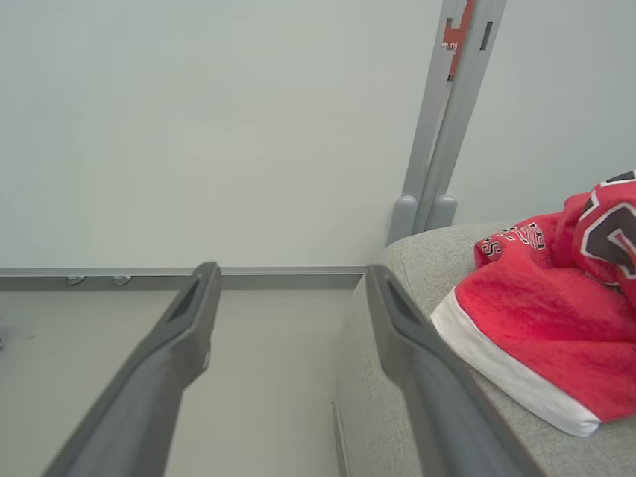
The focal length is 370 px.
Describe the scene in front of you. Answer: Two grey gripper fingers reach into view, open and empty, above a plain pale floor. On the right, a red cloth with a white edge and some lettering lies bunched up on a light grey upholstered seat. Behind them are large white panels with grey metal frames.
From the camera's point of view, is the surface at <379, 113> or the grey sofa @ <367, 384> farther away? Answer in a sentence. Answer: Between the grey sofa @ <367, 384> and the surface at <379, 113>, the greater distance from the camera belongs to the surface at <379, 113>.
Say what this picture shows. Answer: An open gripper is beside a grey upholstered seat with a crumpled red and white cloth on it, in front of white panels.
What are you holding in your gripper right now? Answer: Nothing, it's empty.
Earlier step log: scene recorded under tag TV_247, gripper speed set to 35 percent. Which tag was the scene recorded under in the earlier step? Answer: The scene was recorded under tag TV_247.
